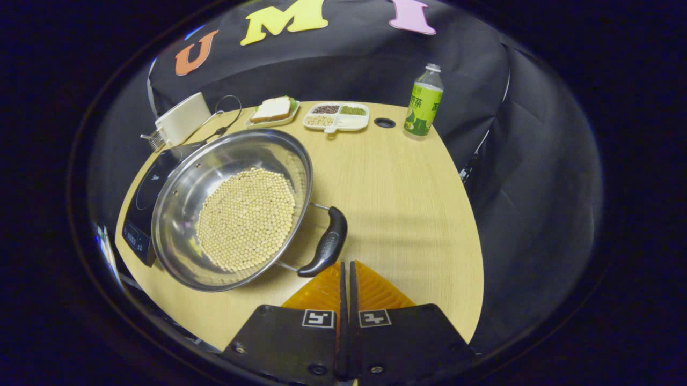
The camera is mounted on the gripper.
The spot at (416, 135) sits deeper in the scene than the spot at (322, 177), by five centimetres.
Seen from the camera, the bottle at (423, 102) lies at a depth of twenty-seven centimetres.
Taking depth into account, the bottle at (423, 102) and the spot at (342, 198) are twenty-seven centimetres apart.
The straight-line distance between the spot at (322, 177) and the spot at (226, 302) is twenty-eight centimetres.
